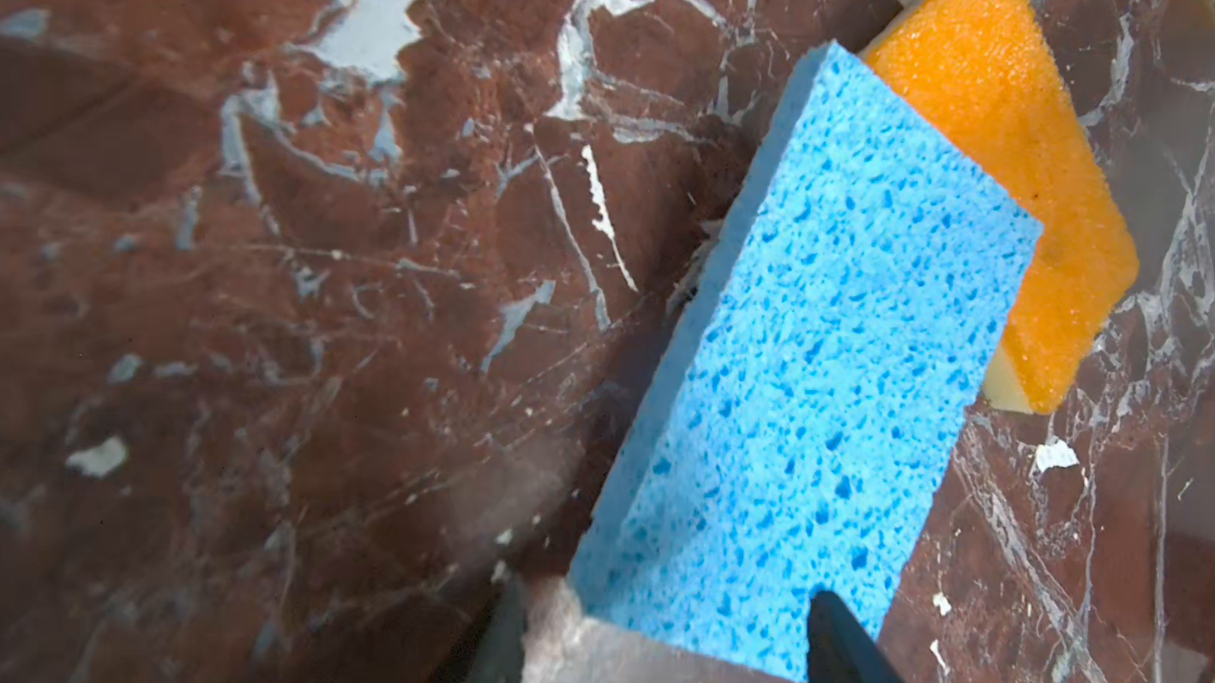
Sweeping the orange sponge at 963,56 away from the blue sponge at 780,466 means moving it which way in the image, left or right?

right

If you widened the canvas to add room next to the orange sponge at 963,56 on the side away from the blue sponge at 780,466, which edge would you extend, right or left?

right

